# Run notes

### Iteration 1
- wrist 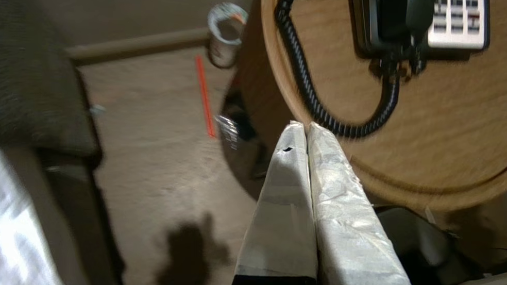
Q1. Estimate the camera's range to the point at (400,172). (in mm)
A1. 344 millimetres.

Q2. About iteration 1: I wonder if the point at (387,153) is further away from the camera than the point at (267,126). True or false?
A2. False.

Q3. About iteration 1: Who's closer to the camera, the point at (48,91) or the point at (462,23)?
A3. The point at (462,23).


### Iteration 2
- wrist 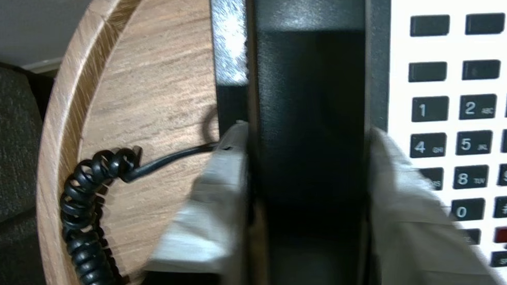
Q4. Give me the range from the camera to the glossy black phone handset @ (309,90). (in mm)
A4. 110 millimetres.


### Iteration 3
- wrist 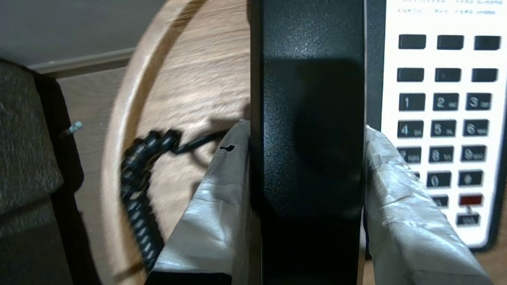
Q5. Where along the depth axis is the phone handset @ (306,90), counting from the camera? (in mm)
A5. 114 millimetres.

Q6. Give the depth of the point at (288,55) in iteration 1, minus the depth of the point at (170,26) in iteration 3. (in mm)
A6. 108 millimetres.

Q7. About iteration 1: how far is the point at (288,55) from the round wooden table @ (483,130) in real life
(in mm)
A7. 251 millimetres.


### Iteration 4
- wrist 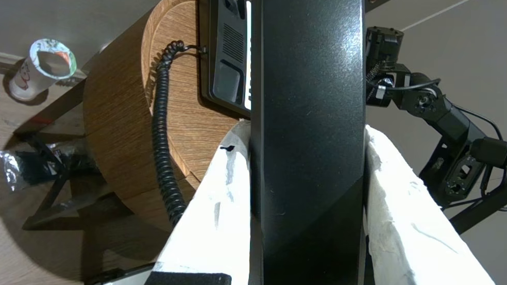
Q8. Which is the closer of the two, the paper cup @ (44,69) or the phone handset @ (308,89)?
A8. The phone handset.

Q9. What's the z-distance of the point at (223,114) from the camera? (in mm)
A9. 534 millimetres.

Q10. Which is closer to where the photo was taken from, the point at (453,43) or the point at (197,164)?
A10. The point at (197,164).

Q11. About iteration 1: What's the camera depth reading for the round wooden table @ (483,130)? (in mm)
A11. 377 millimetres.

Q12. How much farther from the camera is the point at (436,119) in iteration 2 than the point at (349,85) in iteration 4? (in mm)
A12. 30 millimetres.


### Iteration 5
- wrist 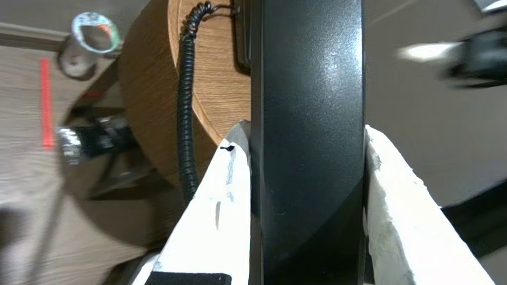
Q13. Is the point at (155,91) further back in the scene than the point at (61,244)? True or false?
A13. False.

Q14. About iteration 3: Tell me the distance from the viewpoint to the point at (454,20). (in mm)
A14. 168 millimetres.

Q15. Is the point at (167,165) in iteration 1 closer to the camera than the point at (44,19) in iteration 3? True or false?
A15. False.


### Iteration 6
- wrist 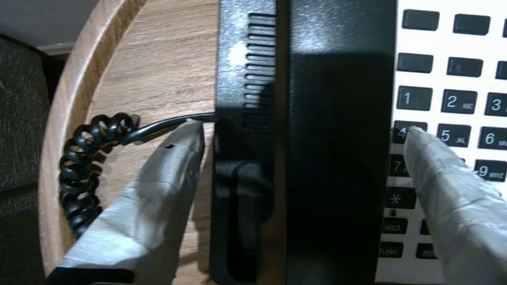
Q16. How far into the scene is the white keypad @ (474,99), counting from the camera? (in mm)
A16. 131 millimetres.

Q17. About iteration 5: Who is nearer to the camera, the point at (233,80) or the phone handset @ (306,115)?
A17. The phone handset @ (306,115).

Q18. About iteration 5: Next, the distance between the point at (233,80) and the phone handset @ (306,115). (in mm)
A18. 362 millimetres.

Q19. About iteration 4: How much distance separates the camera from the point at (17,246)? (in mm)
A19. 777 millimetres.

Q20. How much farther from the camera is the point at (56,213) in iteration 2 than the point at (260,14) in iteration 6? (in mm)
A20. 33 millimetres.

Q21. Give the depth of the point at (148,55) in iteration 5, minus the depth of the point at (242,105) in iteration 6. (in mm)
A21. 258 millimetres.

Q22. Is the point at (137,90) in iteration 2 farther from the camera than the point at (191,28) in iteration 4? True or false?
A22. False.

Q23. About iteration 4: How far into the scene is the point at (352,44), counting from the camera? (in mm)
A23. 93 millimetres.

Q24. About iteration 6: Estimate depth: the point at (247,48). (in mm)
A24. 157 millimetres.

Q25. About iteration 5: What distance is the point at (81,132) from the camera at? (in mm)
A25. 869 millimetres.

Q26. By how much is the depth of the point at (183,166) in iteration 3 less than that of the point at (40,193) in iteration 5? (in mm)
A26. 550 millimetres.

